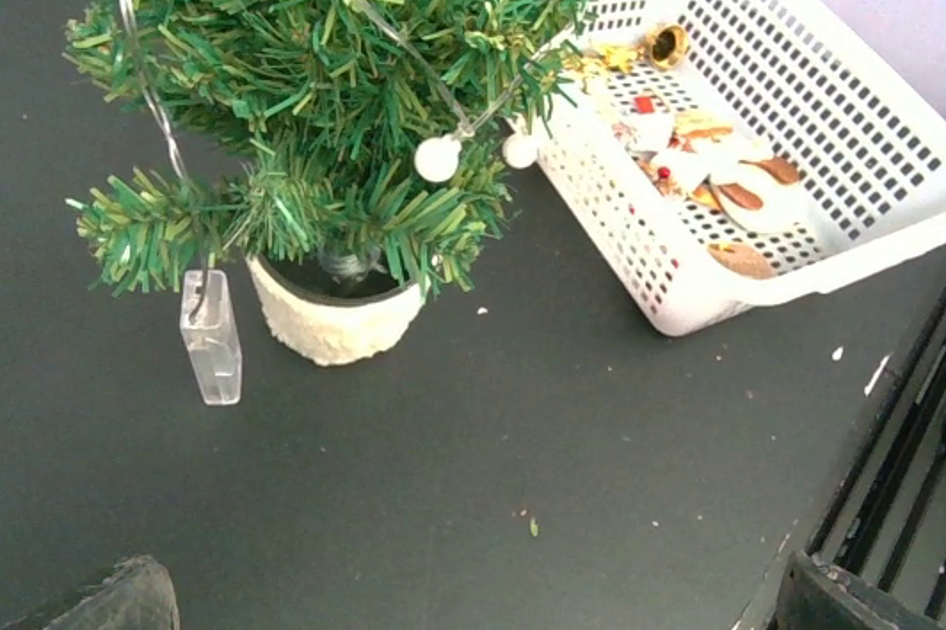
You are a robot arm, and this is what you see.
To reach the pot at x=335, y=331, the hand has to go left.
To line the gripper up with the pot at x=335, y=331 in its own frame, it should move 7.6 centimetres left and 7.1 centimetres down.
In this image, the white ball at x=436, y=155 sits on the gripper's left.
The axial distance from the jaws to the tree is 16.1 centimetres.
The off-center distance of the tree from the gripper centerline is 6.9 centimetres left.
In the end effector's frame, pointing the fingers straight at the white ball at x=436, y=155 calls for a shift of 1.7 centimetres left and 2.9 centimetres up.
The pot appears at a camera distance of 35.5 centimetres.
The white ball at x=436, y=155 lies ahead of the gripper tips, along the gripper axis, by 17.5 centimetres.
